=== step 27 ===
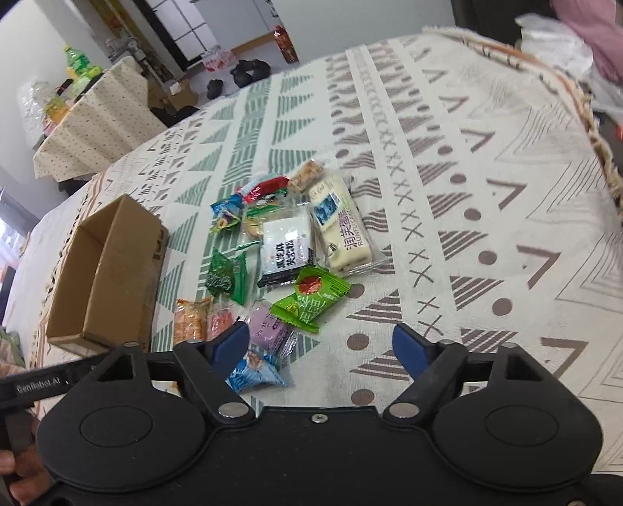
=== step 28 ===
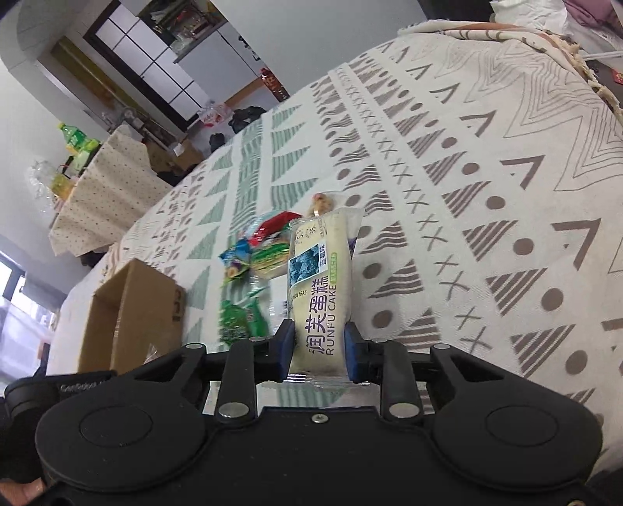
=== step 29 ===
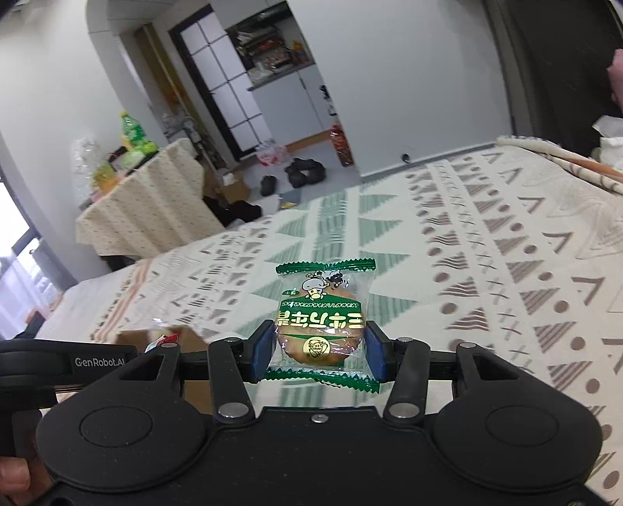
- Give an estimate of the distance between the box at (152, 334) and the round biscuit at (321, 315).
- 9 inches
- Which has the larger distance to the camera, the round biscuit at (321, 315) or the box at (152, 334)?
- the box
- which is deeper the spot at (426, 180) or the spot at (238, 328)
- the spot at (426, 180)
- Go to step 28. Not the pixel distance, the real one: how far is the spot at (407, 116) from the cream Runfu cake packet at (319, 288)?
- 11 inches
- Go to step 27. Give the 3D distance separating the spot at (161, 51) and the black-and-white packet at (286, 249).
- 137 inches
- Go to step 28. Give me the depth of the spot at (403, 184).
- 10 inches
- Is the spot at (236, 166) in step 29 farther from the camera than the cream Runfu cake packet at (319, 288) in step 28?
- yes
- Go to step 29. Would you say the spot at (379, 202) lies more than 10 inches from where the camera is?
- yes
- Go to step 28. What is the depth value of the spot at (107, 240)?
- 35 inches
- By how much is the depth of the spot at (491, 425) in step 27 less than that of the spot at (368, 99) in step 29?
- 48 inches
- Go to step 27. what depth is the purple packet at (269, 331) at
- 9 inches
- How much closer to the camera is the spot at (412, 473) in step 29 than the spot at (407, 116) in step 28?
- 11 inches
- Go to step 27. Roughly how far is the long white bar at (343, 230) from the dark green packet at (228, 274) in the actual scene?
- 5 inches
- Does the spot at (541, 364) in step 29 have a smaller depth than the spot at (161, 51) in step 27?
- yes
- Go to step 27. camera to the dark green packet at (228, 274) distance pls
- 11 inches
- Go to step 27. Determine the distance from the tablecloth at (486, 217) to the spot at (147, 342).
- 15 inches
